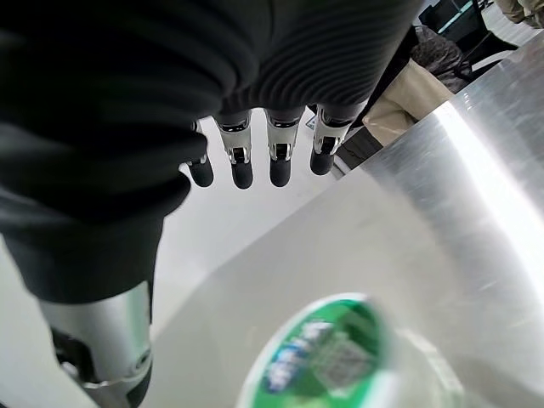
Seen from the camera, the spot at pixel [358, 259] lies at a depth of 0.27 m.
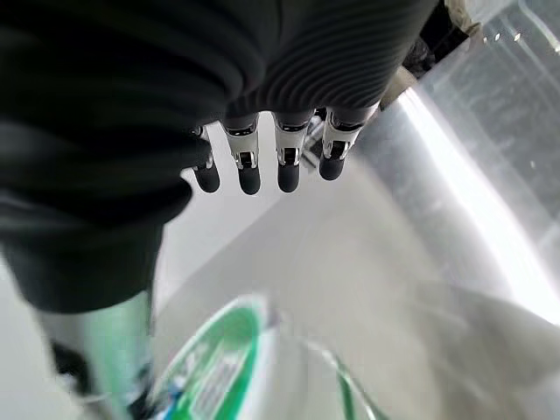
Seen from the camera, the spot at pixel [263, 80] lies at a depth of 0.08 m.
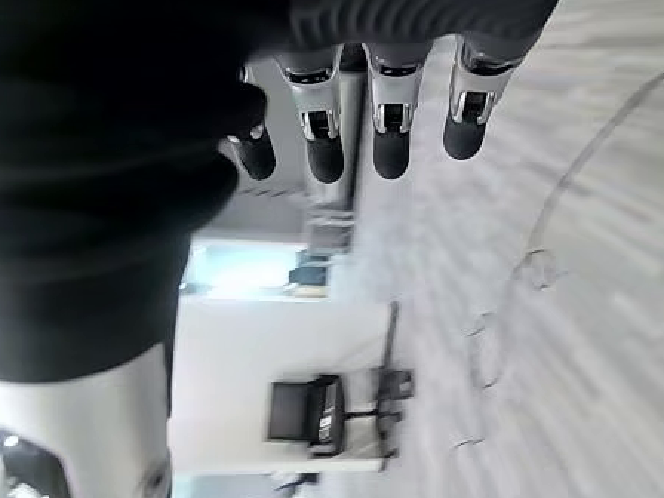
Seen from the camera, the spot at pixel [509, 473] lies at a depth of 1.51 m.
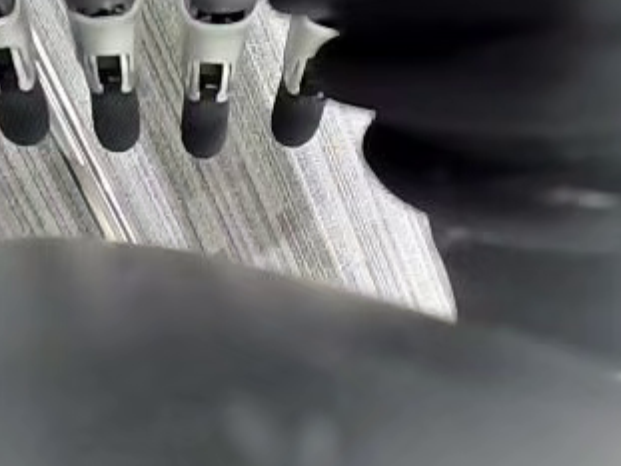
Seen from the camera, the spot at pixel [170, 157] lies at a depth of 0.68 m.
